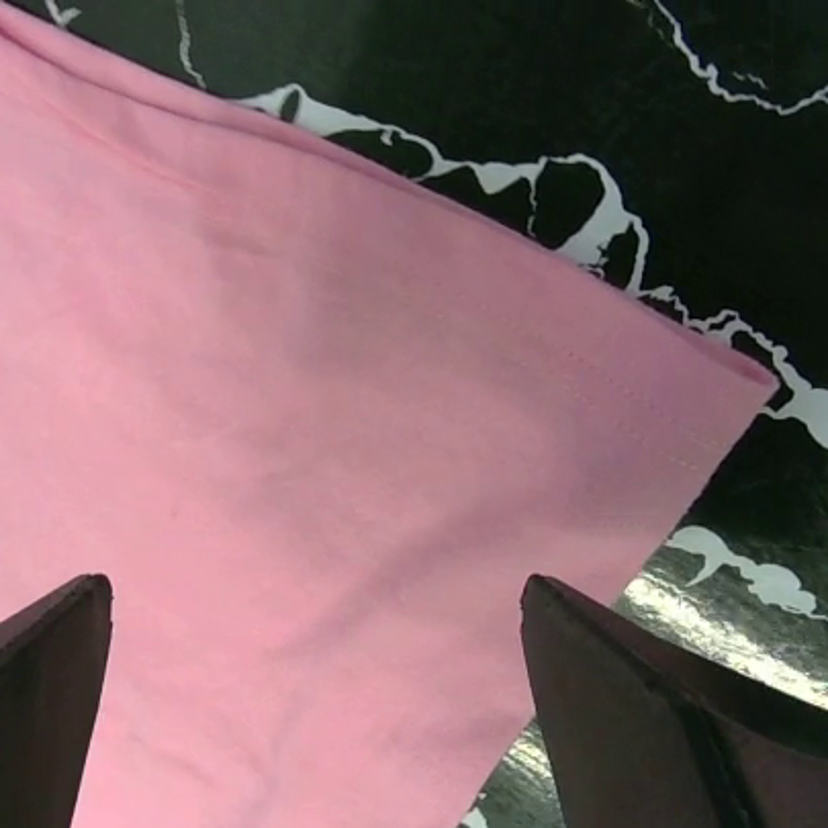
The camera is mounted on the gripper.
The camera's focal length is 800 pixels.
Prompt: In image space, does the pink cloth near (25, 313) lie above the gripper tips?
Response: Yes

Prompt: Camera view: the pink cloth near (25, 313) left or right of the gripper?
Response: Left

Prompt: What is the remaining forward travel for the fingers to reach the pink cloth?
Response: About 10.4 cm

